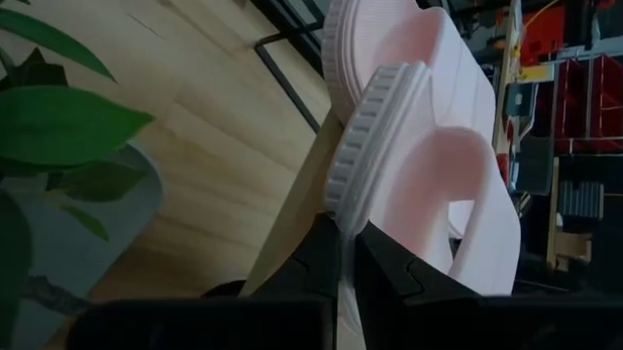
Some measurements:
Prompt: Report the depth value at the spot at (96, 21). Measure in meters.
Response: 0.218 meters

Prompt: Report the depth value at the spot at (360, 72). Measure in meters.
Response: 0.147 meters

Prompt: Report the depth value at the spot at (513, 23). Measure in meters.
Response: 2.234 meters

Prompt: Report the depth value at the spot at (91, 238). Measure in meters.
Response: 0.199 meters

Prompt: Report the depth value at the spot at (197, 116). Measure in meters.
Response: 0.279 meters

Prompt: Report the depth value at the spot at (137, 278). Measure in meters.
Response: 0.245 meters

